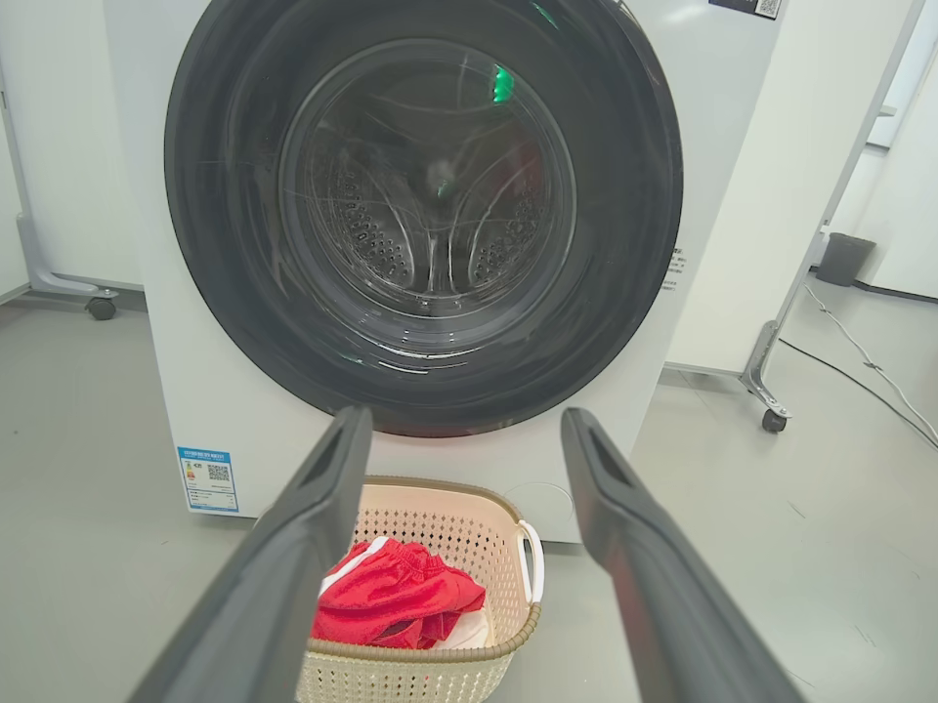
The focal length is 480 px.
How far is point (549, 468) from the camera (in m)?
0.614
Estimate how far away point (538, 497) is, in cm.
63.4
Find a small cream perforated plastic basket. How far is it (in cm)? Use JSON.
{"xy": [458, 518], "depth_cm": 56.8}
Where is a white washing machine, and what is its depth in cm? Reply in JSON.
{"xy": [428, 169], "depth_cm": 45.4}
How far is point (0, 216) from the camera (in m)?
0.931
